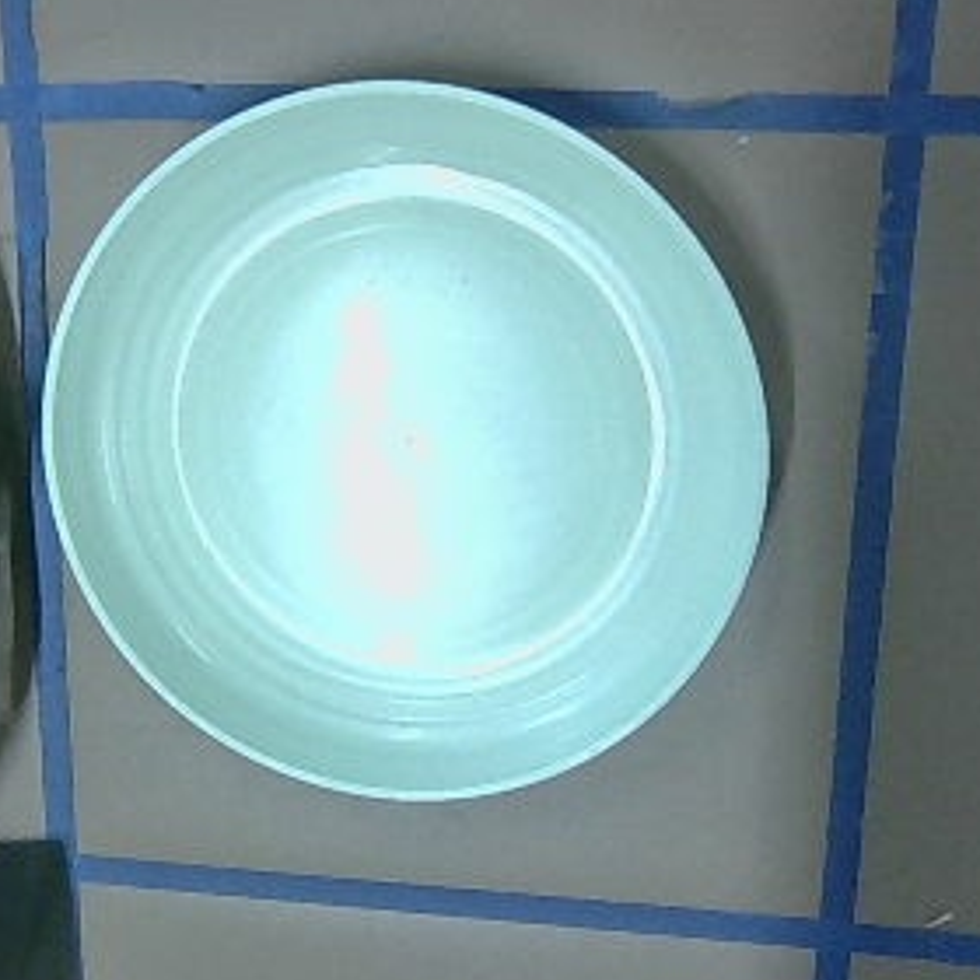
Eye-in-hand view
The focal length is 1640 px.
1. Quick check: width of the plate at 404,407? (Unit: cm)
Something like 19.6 centimetres.
